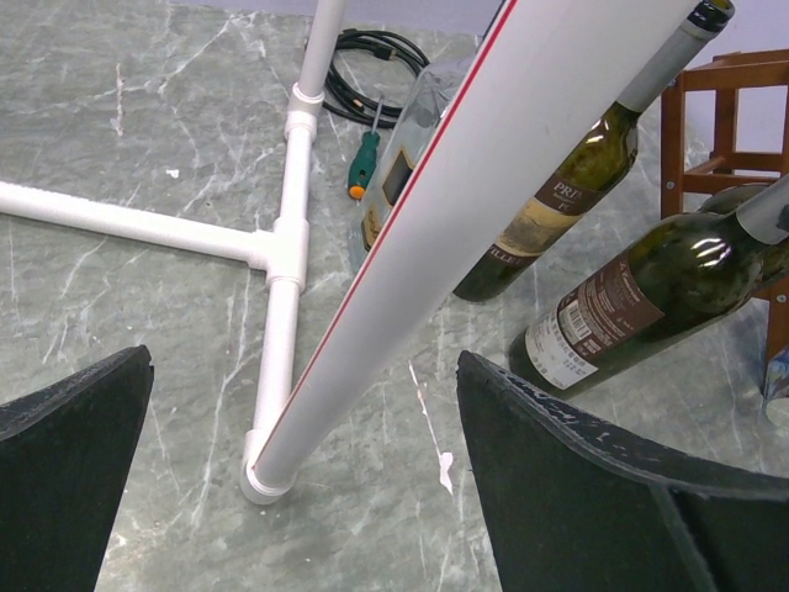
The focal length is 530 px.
Would you agree or disagree with calling it a mistake to say the wine bottle at (x=679, y=280) is left of the gripper from the camera's view?
a. disagree
b. agree
Answer:
b.
Does dragging the wine bottle at (x=679, y=280) leftward take it away from the middle of the image?
a. no
b. yes
Answer:
a.
